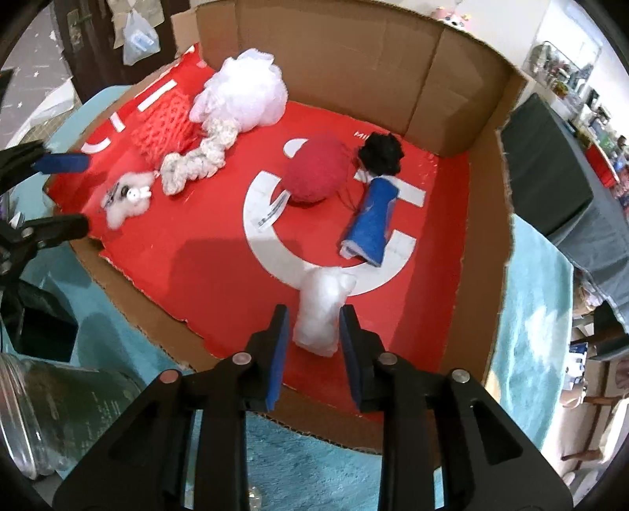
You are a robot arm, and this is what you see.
Input: Find the distance between point (x=322, y=231) and the cardboard box seen at (x=488, y=130). Tell me briefly.
Output: Somewhere around 17.8 centimetres.
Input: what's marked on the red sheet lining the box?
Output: white curved and straight stripes
Input: By what amount is the cardboard box seen at (x=488, y=130) deeper than point (x=365, y=370)? Tell me briefly.
Output: About 8.4 centimetres further away.
Input: How far is point (x=111, y=198) to point (x=374, y=150)? Tell me briefly.
Output: Close to 24.3 centimetres.
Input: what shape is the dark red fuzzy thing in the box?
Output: It's round, like a ball.
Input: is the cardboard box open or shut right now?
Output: The box is open at the top.
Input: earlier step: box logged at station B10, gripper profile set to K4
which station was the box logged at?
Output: The box was logged at station B10.
